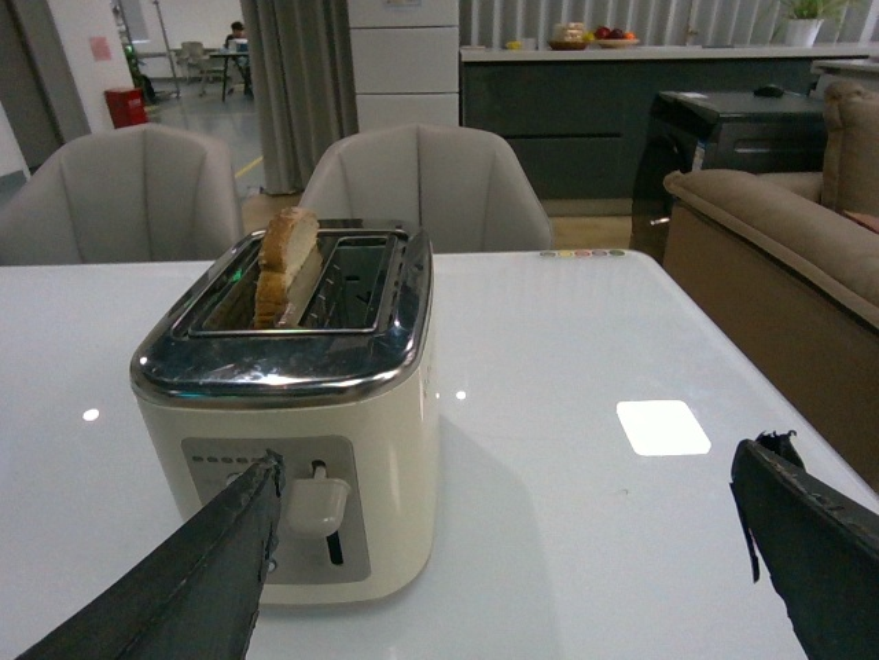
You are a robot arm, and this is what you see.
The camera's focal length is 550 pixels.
What do the fingertips have to move, sideways, up/down and forward/back, to reach the lever near (x=319, y=502)? Round it.
Answer:
7 centimeters to the left, 12 centimeters down and 10 centimeters forward
Do you need to move left to be aligned with the toaster near (x=295, y=414)?
Answer:
yes
If the hand keeps moving straight where it points, how far until the fingertips are level with the toaster near (x=295, y=414)? Round it.
Answer:
~12 centimeters
Sideways adjustment for the bread near (x=284, y=263)? Round it.
Answer:
10 centimeters to the left
Along the direction of approach, how far does the bread near (x=284, y=263) lie ahead of the tips? Round it.
Answer:
~23 centimeters
